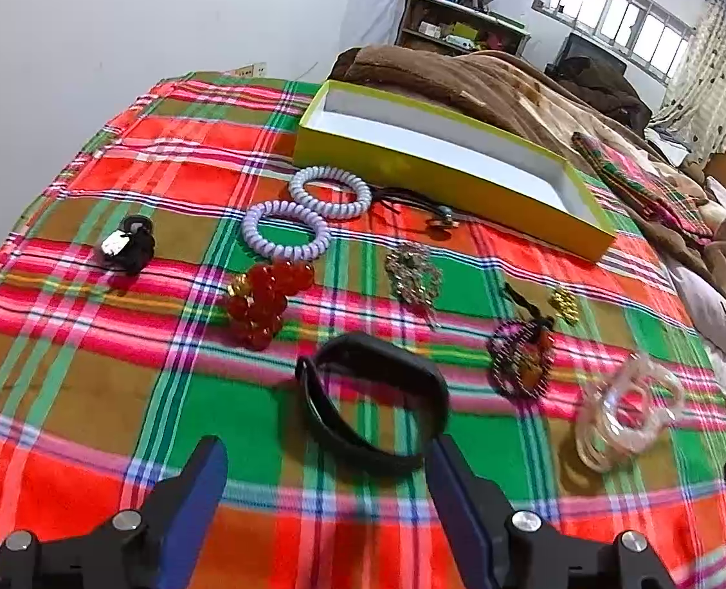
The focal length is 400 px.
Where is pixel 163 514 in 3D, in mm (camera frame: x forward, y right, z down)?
(67, -42, 47)

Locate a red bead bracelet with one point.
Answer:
(269, 300)

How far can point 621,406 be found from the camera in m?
0.169

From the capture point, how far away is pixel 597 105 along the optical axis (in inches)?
70.70

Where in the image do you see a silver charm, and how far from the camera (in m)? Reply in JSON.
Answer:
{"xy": [128, 245], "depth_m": 0.175}

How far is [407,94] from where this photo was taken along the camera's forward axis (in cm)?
52.9

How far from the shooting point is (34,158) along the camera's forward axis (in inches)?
23.26

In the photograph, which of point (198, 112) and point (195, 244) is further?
point (198, 112)

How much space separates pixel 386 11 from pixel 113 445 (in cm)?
231.6

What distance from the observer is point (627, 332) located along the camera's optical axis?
25.6cm

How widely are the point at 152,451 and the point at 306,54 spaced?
163.6cm

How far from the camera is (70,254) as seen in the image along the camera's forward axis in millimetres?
174

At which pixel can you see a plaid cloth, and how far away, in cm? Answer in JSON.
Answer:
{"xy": [92, 412], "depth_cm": 12.5}

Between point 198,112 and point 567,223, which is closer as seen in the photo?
point 567,223

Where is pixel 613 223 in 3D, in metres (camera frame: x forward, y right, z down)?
(0.398, 0.299, -0.092)

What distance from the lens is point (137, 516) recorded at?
6.4 centimetres

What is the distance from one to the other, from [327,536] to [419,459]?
4.7cm

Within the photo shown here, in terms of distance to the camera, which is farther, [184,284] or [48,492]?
[184,284]

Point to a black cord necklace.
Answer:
(440, 218)

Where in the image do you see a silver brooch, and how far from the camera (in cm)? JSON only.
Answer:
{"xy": [414, 274], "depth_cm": 22.7}

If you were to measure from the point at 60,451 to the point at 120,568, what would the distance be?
9.2 cm

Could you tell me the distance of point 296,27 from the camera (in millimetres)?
1218

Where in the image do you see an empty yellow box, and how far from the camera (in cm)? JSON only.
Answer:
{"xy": [433, 168], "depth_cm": 26.8}
